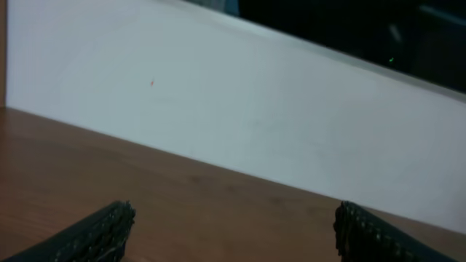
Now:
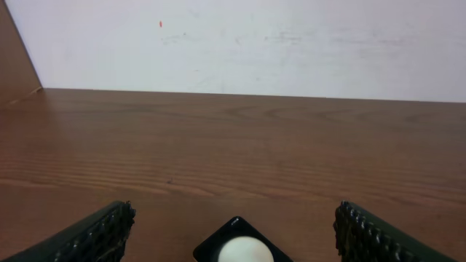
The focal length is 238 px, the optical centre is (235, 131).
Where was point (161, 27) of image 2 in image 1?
[151, 86]
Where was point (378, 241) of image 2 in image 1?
on the gripper
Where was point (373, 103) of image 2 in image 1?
[321, 198]
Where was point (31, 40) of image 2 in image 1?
[17, 61]
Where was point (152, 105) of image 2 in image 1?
[118, 153]
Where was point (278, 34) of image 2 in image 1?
[252, 120]
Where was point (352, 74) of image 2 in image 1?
[307, 168]
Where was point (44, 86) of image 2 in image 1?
[7, 105]
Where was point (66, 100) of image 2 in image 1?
[28, 126]
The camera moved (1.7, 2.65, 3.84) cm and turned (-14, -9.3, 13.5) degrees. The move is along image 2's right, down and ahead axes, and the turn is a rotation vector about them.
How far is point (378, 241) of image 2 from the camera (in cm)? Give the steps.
Same point in image 1: it moves with the camera, so can't triangulate
Depth ≈ 6.8 cm
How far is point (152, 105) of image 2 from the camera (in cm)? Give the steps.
Same point in image 1: (118, 153)
Lens distortion: small
With the camera's turn undone = (118, 153) rotated by (14, 9.3, -13.5) degrees = (164, 116)
Disparity in x = 164 - 152 = 12 px
Pixels from centre = 164 - 235 = -71 px
Depth = (focal length · move right - pixels from centre · move ahead) / disparity = (238 · 1.7 - (-71) · 3.84) / 12 = (404.6 - (-272.64)) / 12 = 677.24 / 12 = 56.4 cm
